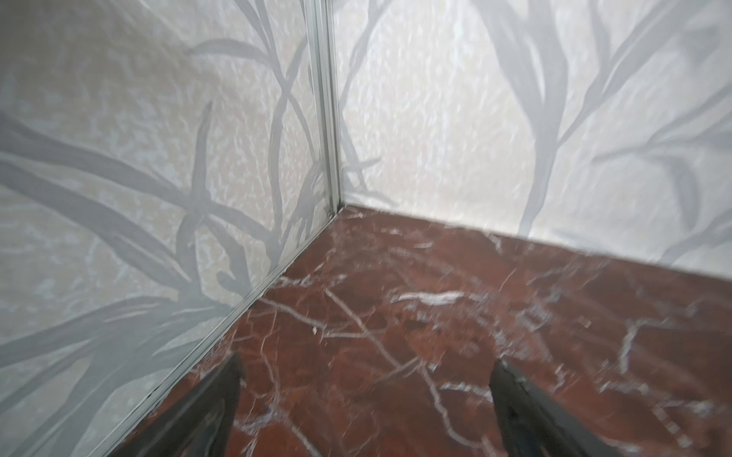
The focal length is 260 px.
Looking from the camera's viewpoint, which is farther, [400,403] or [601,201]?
[601,201]

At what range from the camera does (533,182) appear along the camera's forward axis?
0.44 m

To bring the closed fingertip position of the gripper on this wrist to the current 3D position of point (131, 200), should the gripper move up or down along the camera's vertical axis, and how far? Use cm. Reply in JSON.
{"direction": "up", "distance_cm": 7.6}

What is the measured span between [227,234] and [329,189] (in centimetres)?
25.8

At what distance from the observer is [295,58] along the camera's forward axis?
422mm

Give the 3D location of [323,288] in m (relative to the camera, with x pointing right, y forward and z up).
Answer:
(-0.059, 0.365, -0.081)

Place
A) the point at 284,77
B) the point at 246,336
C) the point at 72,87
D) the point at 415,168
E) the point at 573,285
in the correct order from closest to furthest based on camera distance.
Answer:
the point at 72,87
the point at 246,336
the point at 573,285
the point at 284,77
the point at 415,168

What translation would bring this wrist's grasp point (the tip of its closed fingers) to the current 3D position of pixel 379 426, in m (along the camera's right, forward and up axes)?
(0.014, 0.136, -0.116)

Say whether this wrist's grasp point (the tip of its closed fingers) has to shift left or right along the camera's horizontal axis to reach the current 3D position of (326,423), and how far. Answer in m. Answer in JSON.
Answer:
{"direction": "left", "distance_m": 0.033}

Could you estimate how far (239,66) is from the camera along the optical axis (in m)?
0.33

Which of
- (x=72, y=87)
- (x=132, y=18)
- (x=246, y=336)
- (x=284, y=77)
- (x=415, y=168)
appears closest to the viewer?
(x=72, y=87)

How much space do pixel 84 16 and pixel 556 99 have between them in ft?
1.76

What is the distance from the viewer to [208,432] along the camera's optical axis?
0.263 ft

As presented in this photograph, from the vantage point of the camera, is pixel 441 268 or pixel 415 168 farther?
pixel 415 168

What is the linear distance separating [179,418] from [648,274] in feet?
1.82

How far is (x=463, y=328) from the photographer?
0.31m

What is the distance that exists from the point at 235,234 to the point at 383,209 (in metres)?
0.29

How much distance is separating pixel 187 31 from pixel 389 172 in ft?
1.20

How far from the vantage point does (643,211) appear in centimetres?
40.1

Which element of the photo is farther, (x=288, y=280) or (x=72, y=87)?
(x=288, y=280)

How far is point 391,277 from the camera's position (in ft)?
1.24

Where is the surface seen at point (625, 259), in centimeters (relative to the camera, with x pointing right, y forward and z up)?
(40.8, 40.0, -4.7)

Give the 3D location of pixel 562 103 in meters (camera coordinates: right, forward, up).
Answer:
(0.294, 0.380, 0.172)

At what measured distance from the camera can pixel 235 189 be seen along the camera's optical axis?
0.36m

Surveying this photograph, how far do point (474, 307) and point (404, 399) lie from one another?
0.15 metres

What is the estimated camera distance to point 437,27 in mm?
393

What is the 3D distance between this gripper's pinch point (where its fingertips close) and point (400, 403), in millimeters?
187
